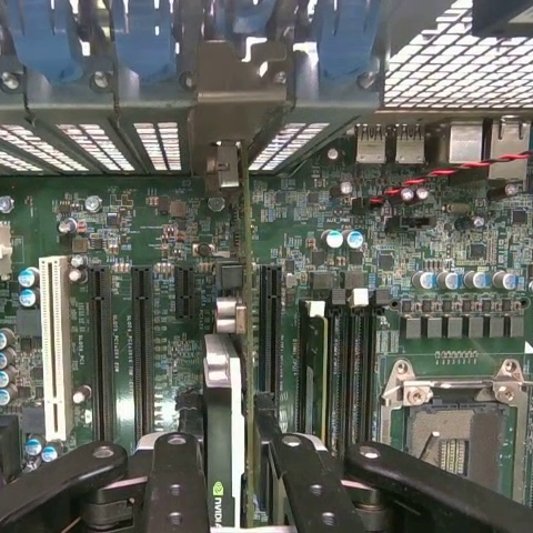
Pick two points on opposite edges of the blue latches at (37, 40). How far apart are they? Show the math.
Real span: about 1.2 cm
Edge pixels: (14, 47), (75, 31)
Span in pixels = sqrt((75 - 14)^2 + (47 - 31)^2) = 63 px
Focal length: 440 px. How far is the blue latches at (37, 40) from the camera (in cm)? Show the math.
Depth = focal length * real span / span in pixels = 440 * 1.2 / 63 = 8.4 cm
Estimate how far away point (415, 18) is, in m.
0.096
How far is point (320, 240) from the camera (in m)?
0.212
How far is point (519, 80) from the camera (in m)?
0.143
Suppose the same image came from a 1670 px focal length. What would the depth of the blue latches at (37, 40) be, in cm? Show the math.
Depth = focal length * real span / span in pixels = 1670 * 1.2 / 63 = 31.8 cm
